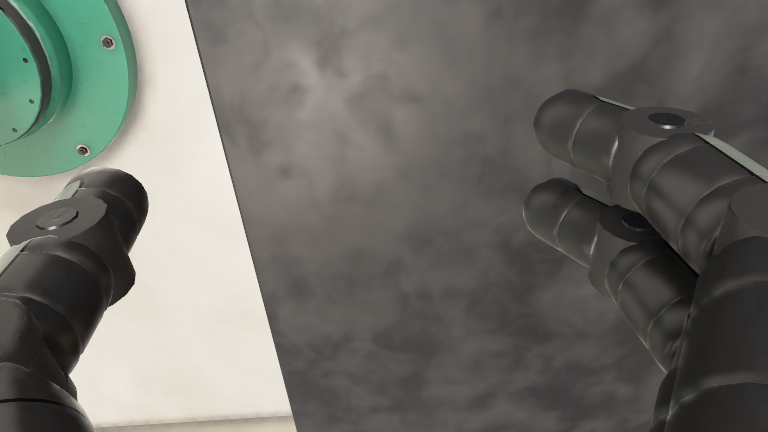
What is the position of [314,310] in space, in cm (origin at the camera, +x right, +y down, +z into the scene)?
(-5.0, 6.7, 37.0)

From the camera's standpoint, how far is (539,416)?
0.44m

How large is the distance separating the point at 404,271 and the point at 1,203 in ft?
4.02

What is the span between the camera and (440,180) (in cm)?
31.5

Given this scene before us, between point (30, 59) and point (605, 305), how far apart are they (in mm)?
968

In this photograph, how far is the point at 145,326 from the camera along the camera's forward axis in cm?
141.2

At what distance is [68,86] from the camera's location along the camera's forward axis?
0.99 meters

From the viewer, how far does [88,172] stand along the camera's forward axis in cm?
12.2

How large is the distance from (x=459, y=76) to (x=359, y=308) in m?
0.18

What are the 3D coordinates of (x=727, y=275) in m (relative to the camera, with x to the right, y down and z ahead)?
(0.042, 0.007, 0.064)

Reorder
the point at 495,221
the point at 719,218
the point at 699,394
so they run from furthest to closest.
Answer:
the point at 495,221, the point at 719,218, the point at 699,394

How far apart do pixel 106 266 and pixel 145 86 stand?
1.08 meters

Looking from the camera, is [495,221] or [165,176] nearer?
[495,221]

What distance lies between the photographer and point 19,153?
1075mm

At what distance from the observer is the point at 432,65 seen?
0.28 metres

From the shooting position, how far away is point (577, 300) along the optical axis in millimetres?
371

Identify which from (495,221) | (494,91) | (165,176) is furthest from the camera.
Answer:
(165,176)

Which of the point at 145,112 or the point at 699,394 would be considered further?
the point at 145,112

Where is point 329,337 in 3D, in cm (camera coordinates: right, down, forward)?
(-4.0, 9.0, 38.5)

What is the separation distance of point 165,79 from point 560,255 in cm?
94.1

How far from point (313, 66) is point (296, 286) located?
6.05 inches

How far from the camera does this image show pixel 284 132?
0.969ft

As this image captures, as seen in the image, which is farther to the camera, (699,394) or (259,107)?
(259,107)
